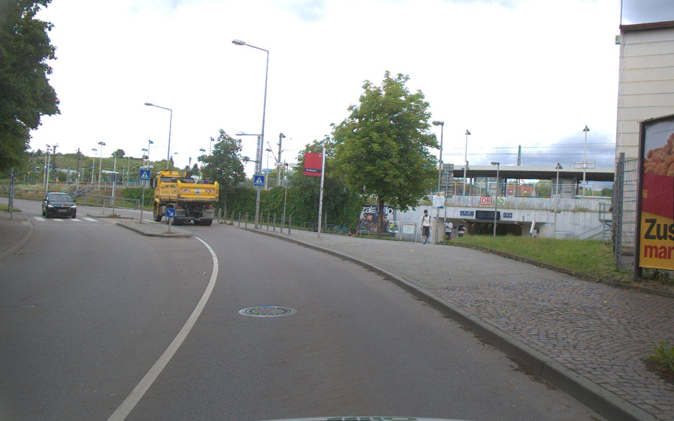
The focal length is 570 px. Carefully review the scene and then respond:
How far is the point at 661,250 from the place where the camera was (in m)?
10.2

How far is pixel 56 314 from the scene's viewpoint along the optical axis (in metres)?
7.93

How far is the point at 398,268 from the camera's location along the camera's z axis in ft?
44.5

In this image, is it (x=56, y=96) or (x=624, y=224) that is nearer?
(x=624, y=224)

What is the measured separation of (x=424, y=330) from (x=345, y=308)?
1.82m

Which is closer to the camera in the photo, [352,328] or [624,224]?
[352,328]

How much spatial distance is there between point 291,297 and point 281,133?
64.5 meters

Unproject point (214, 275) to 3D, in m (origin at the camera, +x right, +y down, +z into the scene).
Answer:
(-2.81, 1.43, 12.41)

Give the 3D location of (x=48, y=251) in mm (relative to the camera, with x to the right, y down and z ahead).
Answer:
(-8974, 1291, 17279)

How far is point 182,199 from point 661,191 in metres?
28.5

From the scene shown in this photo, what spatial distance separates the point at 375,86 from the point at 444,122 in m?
9.95

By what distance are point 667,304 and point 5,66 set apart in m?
17.6

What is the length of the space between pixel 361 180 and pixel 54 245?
69.7ft

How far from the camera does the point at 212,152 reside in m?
60.7

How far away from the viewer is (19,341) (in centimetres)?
655

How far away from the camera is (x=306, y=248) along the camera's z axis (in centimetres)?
2062

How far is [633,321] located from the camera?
723 centimetres

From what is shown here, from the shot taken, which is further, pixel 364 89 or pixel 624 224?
pixel 364 89

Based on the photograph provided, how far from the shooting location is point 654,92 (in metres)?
22.8

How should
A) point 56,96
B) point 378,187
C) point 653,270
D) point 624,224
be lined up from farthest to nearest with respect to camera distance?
point 378,187, point 56,96, point 624,224, point 653,270

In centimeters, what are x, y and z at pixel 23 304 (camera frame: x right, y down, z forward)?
(-490, 143, 872)

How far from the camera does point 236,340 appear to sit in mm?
6641

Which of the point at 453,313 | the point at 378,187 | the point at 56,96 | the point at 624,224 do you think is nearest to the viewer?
the point at 453,313
